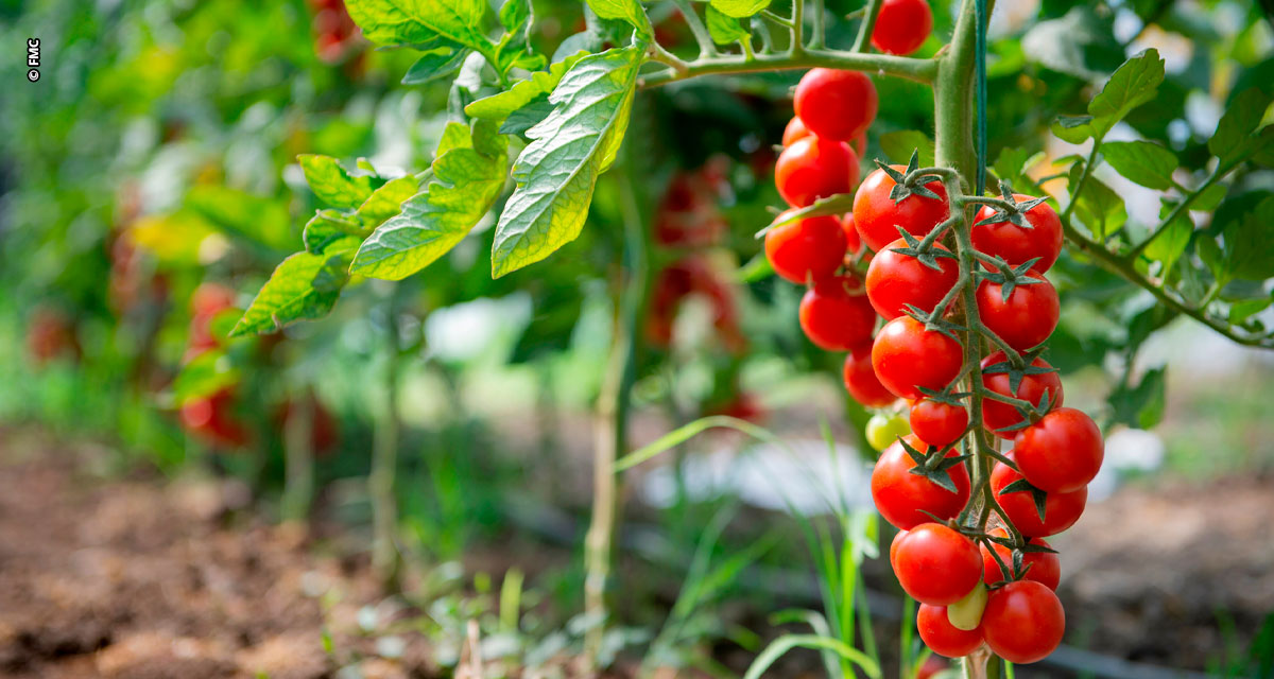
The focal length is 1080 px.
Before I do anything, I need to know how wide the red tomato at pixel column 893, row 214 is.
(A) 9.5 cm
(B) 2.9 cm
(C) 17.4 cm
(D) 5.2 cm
B
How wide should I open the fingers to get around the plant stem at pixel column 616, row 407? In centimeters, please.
1.6 cm
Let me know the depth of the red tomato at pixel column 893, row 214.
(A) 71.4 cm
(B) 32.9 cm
B
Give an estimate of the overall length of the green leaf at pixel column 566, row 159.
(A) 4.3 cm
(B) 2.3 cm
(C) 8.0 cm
C
